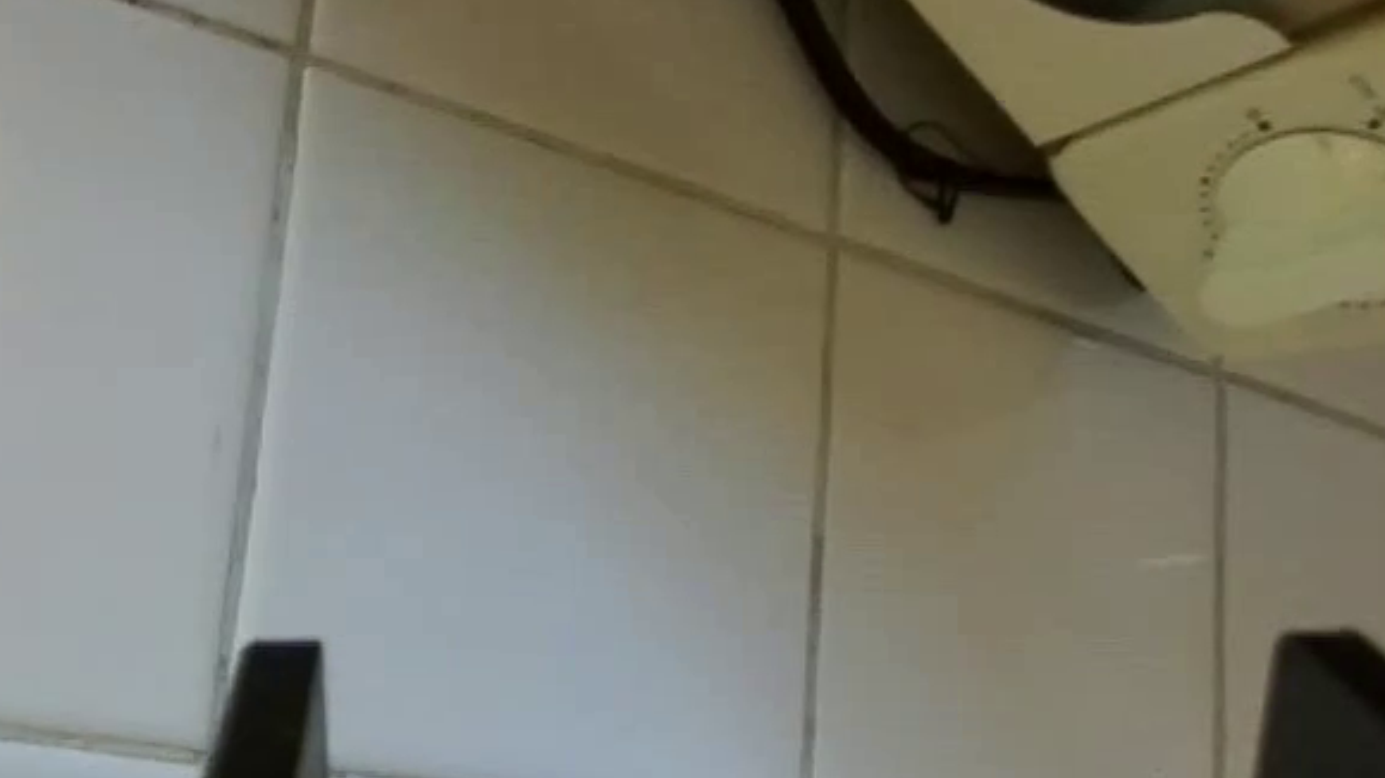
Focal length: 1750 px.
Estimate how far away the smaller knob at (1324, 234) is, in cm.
29.3
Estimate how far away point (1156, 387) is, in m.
0.368
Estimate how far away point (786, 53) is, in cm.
32.7
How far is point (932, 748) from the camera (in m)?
0.322
